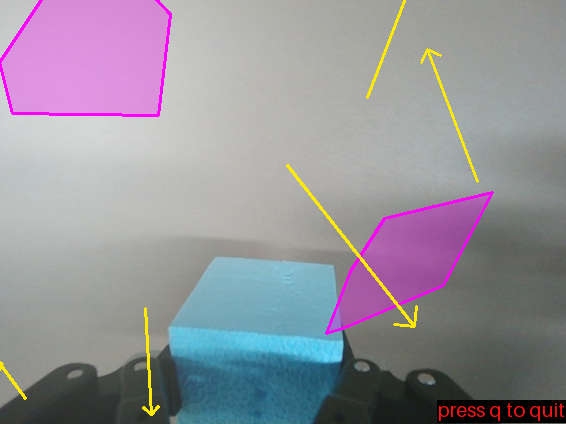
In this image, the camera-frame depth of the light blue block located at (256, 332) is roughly 11.3 centimeters.
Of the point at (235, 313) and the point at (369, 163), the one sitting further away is the point at (369, 163).
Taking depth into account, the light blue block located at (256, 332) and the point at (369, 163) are 16.5 centimeters apart.
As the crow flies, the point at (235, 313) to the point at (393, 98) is 18.8 centimeters.
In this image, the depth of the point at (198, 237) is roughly 24.0 centimeters.
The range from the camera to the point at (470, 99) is 24.1 centimeters.
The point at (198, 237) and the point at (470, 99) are 21.6 centimeters apart.
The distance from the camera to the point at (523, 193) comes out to 25.4 centimeters.
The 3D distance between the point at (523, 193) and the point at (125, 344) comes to 31.4 centimeters.
